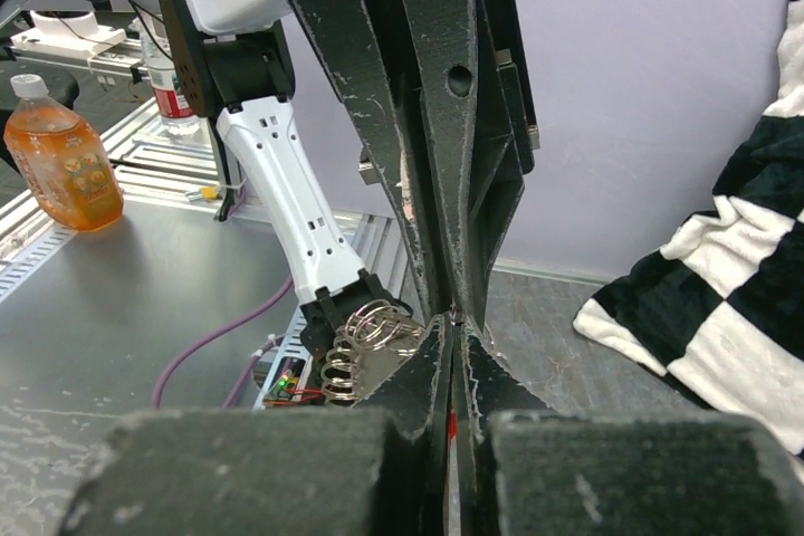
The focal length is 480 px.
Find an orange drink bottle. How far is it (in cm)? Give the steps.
Location: (64, 151)
Opposite edges: (21, 172), (95, 131)
Apparent size = √((95 - 21)² + (172 - 131)²) = 85 px
Physical size ≈ 10.3 cm
Distance = focal length × physical size / apparent size = 480 × 10.3 / 85 = 58.2 cm
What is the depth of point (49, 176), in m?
0.61
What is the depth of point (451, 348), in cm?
11.3
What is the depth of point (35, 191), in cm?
63.8
